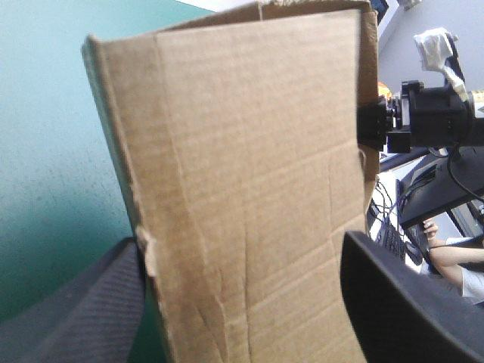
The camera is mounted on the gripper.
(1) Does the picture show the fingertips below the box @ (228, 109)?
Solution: Yes.
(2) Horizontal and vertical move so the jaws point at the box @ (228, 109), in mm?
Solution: 5 mm to the left / 45 mm up.
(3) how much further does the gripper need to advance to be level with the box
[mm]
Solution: 21 mm.
